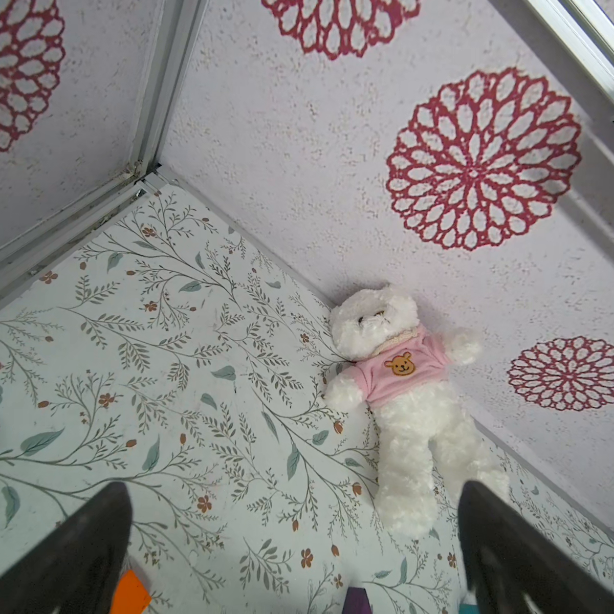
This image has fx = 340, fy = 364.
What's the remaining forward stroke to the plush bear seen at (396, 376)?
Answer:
Roughly 0.310m ahead of the tips.
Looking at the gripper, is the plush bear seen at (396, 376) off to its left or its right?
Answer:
right
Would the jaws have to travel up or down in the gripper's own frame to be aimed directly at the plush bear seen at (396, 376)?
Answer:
Move the gripper down.
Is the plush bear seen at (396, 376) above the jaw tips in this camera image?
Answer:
Yes.
